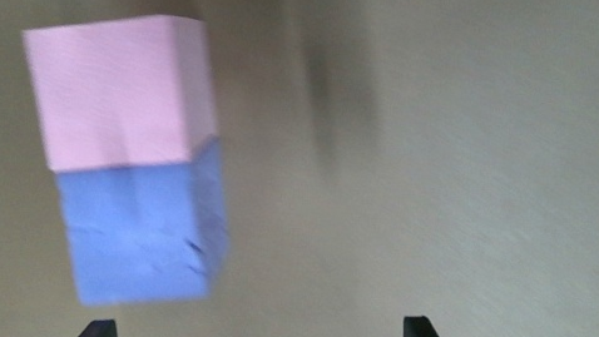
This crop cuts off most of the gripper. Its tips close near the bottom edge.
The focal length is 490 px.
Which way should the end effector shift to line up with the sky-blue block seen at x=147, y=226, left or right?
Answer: Left
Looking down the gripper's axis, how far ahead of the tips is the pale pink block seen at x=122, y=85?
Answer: 43 mm
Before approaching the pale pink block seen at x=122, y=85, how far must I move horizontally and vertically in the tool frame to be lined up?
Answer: 58 mm to the left and 80 mm up
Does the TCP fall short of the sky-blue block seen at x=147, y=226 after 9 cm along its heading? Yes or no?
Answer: No
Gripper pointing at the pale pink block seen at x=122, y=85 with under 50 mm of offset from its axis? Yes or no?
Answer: No
